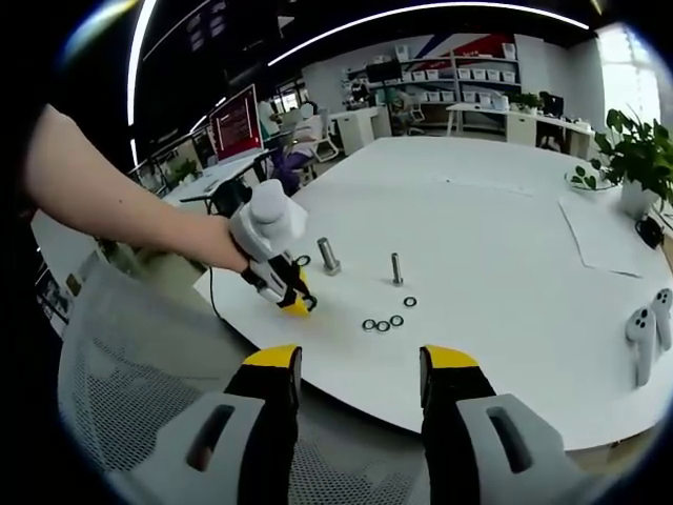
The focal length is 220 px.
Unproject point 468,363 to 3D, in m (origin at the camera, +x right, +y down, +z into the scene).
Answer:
(0.053, 0.052, 0.082)

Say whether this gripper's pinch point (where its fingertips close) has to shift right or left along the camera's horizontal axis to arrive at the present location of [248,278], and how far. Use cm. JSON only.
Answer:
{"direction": "left", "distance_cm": 13.7}

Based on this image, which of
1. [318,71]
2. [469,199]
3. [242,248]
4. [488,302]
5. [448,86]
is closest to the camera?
[242,248]

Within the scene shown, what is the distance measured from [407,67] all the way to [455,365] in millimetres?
6349

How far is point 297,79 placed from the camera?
4.378 metres

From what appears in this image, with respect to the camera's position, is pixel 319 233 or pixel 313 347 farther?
pixel 319 233

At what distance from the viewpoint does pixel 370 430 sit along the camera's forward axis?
186 millimetres

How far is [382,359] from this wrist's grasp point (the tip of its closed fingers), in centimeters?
15.0

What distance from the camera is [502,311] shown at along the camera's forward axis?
0.250 meters

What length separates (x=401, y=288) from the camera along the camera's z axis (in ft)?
1.090

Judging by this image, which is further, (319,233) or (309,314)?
(319,233)

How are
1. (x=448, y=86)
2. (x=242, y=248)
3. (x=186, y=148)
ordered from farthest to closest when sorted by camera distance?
(x=448, y=86), (x=186, y=148), (x=242, y=248)

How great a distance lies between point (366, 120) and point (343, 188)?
3.477 meters

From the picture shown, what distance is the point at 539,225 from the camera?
0.349m

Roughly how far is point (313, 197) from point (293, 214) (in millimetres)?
475

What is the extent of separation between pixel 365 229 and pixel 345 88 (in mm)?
5611

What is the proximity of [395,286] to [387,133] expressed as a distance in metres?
4.248

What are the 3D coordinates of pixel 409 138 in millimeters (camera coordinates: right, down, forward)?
(309, -604, 1054)

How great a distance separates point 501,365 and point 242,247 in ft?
1.119

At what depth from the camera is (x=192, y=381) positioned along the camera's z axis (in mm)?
262

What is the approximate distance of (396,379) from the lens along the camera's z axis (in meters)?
0.226

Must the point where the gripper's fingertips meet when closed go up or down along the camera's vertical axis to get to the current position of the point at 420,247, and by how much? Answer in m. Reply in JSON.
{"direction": "up", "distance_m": 0.061}

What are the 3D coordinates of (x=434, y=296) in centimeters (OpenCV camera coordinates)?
(12.2, 6.6, 30.5)

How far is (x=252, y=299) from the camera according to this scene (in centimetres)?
38.8

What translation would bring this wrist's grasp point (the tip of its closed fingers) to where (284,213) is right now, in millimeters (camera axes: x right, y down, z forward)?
(-77, -93, 81)

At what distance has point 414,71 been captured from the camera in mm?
4032

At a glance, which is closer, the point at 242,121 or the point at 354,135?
the point at 242,121
